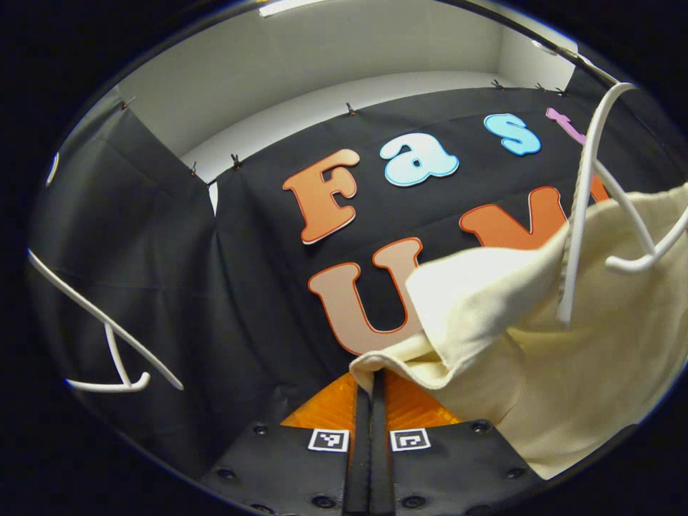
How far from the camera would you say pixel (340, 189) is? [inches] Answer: Around 26.4in.
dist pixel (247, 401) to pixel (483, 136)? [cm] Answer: Around 115.0cm.
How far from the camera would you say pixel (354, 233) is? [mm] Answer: Around 611mm.
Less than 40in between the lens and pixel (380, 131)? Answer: Yes.
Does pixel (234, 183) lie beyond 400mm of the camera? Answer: Yes.
